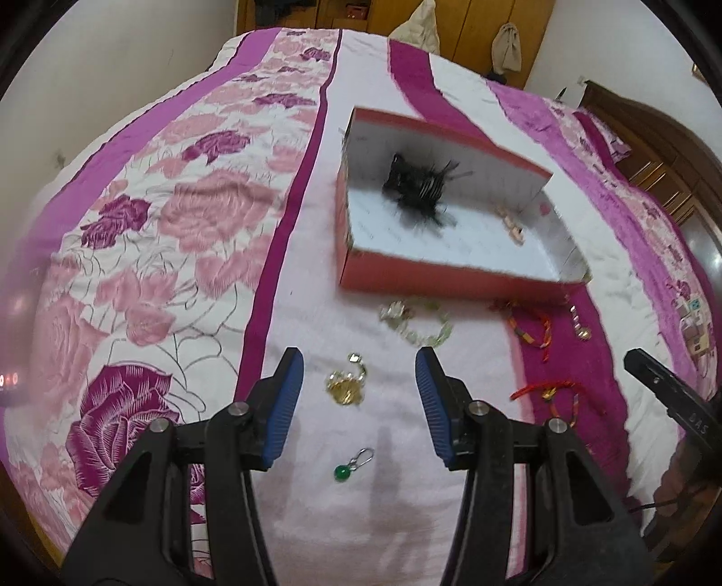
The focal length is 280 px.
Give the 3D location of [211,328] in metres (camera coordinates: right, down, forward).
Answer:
(-0.099, 0.029, 0.171)

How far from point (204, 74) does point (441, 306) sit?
3.168ft

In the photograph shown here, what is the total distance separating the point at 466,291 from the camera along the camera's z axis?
0.696ft

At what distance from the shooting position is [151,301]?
0.558 feet

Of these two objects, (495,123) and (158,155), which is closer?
(158,155)

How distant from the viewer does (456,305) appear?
0.221 m

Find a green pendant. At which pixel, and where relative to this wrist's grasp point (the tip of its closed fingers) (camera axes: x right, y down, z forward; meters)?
[350,467], offset (-0.003, 0.073, 0.009)

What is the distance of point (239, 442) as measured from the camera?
6.4 cm

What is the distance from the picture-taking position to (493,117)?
713 mm

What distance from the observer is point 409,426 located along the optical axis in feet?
0.524

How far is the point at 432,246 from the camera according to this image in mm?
257

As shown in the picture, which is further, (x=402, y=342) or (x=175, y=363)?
(x=402, y=342)

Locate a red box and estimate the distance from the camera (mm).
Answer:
[429,282], 201 mm

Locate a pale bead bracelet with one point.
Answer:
(420, 322)

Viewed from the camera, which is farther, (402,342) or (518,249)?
(518,249)

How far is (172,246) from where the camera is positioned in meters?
0.204

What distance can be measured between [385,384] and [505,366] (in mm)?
104

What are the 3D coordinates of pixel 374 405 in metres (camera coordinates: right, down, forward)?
(0.012, 0.075, 0.165)

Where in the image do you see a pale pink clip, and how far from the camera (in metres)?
[512,226], 0.305 metres

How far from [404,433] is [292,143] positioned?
1.104ft

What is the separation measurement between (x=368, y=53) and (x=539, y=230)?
957 mm
